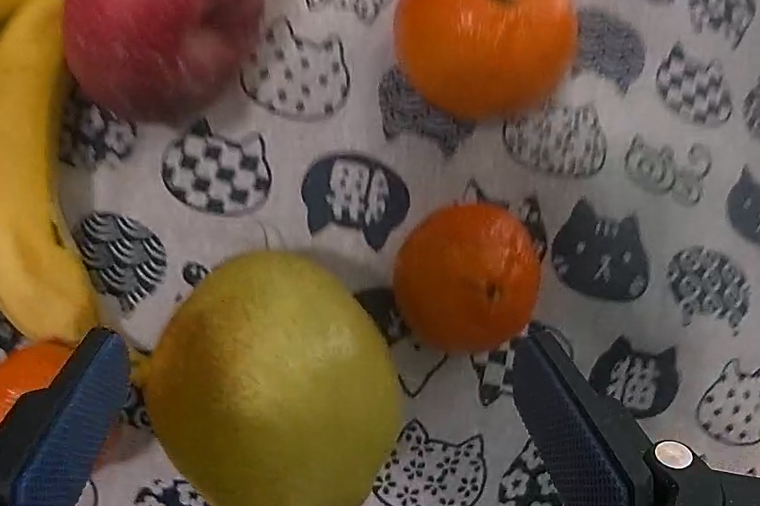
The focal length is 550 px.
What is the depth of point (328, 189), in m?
0.20
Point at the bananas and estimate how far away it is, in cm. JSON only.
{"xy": [9, 170], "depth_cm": 16.4}
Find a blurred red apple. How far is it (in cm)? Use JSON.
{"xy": [162, 14], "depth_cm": 14.7}
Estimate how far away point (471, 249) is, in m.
0.16
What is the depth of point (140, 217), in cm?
19.6
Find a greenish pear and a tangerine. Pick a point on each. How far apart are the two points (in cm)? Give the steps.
Greenish pear: at (272, 393), depth ≈ 12.5 cm
Tangerine: at (466, 278), depth ≈ 15.4 cm
Offset across the image ≈ 5.8 cm
Depth offset = 15.4 − 12.5 = 2.9 cm
Distance = √(offset across the image² + depth offset²) = √(5.8² + 2.9²) = 6.5 cm
